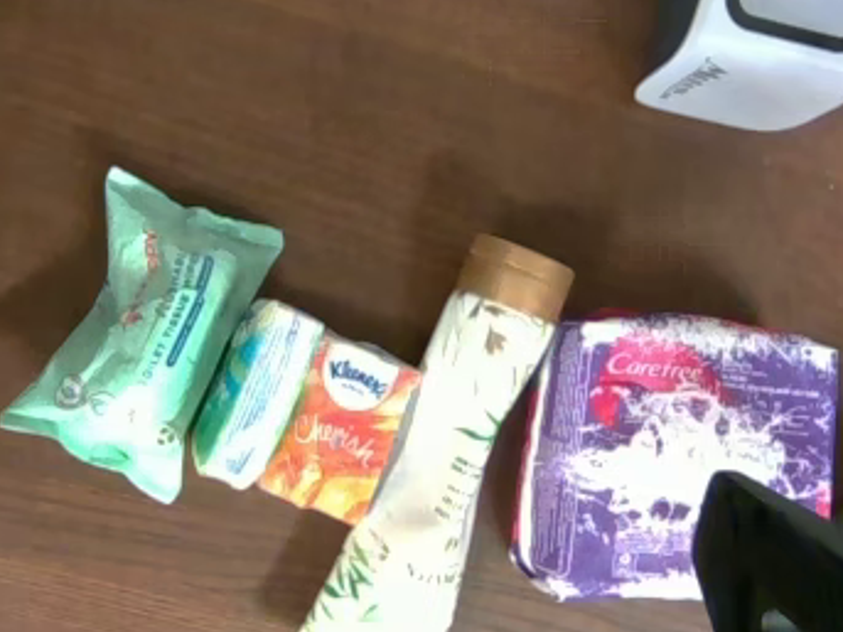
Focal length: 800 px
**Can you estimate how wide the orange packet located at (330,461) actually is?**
4.5 centimeters.

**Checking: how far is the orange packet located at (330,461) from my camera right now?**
34.7 centimeters.

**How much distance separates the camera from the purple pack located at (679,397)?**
33.5 centimeters.

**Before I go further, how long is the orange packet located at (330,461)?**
7.5 centimeters.

